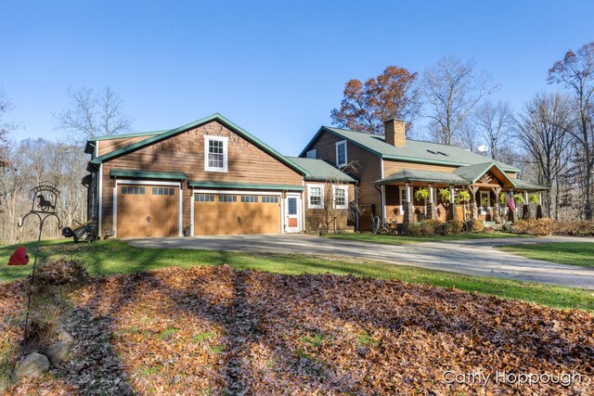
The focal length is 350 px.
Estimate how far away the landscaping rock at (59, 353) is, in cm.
380.3
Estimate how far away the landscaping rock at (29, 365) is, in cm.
357.2
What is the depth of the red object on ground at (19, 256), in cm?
425.0
